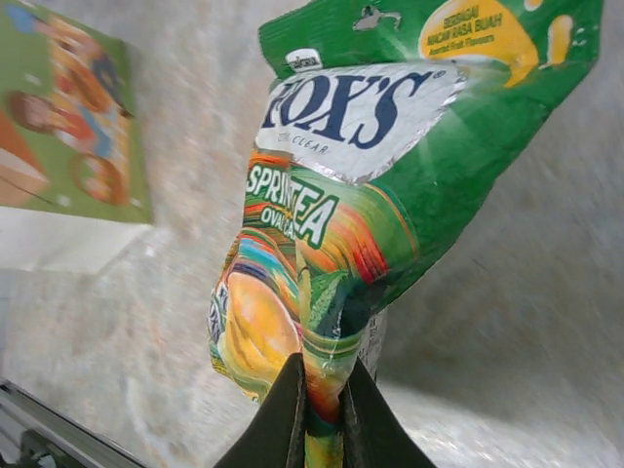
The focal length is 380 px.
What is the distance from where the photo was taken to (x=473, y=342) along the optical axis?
147mm

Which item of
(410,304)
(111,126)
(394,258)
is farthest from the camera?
(111,126)

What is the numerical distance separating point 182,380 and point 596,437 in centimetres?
23.7

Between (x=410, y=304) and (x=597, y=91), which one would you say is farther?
(x=410, y=304)

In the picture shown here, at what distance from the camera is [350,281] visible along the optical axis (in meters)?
0.07

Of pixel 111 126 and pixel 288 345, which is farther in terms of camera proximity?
pixel 111 126

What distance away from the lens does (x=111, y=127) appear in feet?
1.04

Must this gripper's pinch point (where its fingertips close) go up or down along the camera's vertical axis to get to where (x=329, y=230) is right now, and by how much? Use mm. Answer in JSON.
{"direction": "up", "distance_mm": 36}

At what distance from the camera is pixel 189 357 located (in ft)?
0.87

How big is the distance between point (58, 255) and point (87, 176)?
0.259ft

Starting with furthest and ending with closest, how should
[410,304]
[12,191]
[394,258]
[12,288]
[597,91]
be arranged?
[12,288]
[12,191]
[410,304]
[597,91]
[394,258]

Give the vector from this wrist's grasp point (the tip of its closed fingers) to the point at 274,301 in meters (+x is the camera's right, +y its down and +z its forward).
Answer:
(-0.014, -0.014, 0.021)

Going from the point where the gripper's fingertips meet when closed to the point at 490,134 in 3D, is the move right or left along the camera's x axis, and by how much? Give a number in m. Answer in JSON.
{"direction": "right", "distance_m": 0.030}

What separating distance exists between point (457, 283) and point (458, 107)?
0.10m

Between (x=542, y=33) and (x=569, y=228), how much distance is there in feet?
0.27

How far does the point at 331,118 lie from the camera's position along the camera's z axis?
9.9cm

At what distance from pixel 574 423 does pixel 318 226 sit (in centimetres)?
11.5

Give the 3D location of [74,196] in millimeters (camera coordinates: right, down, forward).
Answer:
(-171, -27, 268)

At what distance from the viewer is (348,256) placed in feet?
0.25

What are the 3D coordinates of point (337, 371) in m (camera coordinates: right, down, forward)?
(0.004, 0.027, 0.076)

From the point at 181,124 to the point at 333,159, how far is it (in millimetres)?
245

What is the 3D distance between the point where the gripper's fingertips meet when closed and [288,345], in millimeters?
17

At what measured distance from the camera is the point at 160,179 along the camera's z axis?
311 millimetres

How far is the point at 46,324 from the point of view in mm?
457

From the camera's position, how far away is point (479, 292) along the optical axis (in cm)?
14.8

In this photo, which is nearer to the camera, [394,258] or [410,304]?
[394,258]

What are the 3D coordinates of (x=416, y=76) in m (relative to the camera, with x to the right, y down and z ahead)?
(0.023, -0.036, 0.087)
